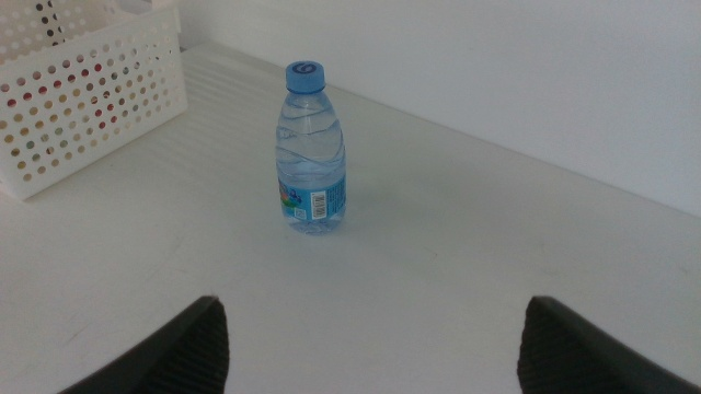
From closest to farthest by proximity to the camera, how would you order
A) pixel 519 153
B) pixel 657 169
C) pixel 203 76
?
pixel 657 169 → pixel 519 153 → pixel 203 76

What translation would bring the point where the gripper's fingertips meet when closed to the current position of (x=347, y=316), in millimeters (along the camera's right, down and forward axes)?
(-8, 71, 307)

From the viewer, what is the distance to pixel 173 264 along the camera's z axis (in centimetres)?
47.2

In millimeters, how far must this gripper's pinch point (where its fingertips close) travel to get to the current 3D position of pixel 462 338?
314

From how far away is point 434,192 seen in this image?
22.00 inches

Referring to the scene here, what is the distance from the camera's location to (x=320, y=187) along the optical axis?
0.433 m

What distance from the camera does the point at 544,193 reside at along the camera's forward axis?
0.557 m

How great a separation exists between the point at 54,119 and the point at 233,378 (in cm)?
32.5

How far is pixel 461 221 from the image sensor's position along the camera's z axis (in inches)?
20.46

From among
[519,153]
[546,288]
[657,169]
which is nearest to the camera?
[546,288]

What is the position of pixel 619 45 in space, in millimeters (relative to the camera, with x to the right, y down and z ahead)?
(260, -147, 480)

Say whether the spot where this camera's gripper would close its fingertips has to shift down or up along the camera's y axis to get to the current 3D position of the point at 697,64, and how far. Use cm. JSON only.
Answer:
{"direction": "up", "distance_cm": 15.3}

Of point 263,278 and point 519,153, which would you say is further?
point 519,153

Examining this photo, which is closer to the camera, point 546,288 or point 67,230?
point 546,288

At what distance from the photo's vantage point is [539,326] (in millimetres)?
108

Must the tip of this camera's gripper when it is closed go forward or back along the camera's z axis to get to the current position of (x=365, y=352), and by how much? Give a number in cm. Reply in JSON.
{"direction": "forward", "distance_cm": 28.0}

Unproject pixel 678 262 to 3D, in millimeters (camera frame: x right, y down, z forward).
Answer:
(313, 62, 475)

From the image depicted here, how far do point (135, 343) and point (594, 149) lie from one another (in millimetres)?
497

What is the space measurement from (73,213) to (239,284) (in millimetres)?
214

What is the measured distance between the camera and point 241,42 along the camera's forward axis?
2.606ft

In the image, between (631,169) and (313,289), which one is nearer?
(313,289)

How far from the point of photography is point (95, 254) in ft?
1.581

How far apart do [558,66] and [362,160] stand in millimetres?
239

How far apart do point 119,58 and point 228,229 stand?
0.723ft

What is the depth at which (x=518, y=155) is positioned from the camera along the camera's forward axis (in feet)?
2.013

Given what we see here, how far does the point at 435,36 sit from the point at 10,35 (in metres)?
0.508

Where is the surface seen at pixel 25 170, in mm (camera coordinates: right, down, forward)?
(-325, -27, 499)
